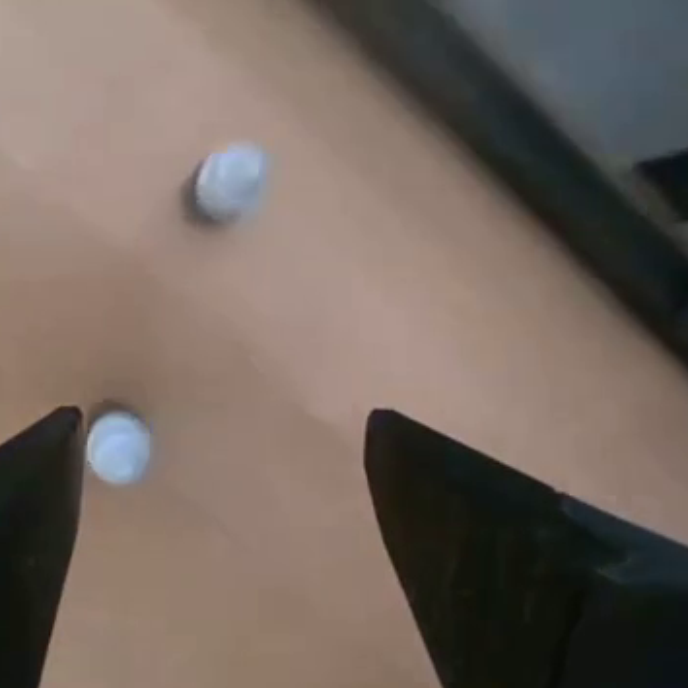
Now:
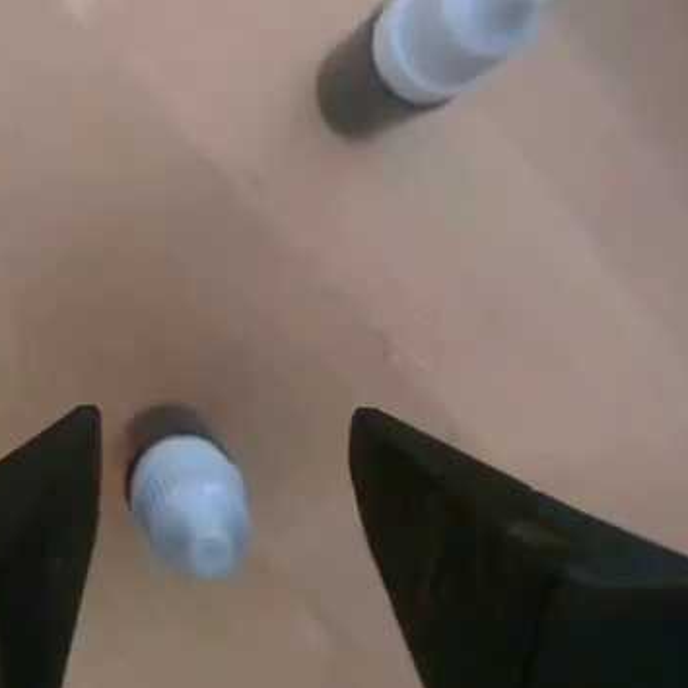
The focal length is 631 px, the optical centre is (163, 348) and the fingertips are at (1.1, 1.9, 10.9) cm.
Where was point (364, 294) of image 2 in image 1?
[229, 320]
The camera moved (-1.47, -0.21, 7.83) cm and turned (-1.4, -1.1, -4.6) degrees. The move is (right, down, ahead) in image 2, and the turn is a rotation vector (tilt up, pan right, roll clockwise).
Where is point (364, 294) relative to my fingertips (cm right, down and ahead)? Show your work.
Match in image 1: (229, 320)
Lens distortion: small
With the camera's turn undone = (229, 320) rotated by (1.4, 1.1, 4.6) degrees = (244, 310)
Parallax in x = 244 - 364 = -120 px
Pixels from centre = 244 - 163 = 81 px
Depth = (focal length * move right - pixels from centre * move ahead) / parallax = (631 * (-1.47) - 81 * 7.83) / (-120) = (-927.57 - 634.23) / (-120) = -1561.8 / (-120) = 13.0 cm
Right of the camera = (x - centre x) * depth / focal length = (364 - 163) * 13.0 / 631 = 4.1 cm
Down from the camera = (y - centre y) * depth / focal length = (294 - 348) * 13.0 / 631 = -1.1 cm
From the fingertips = (right, down, depth) - fingertips = (4.1, -1.1, 13.0) - (1.1, 1.9, 10.9) = (3.0, -3.0, 2.1) cm
Between the fingers? no
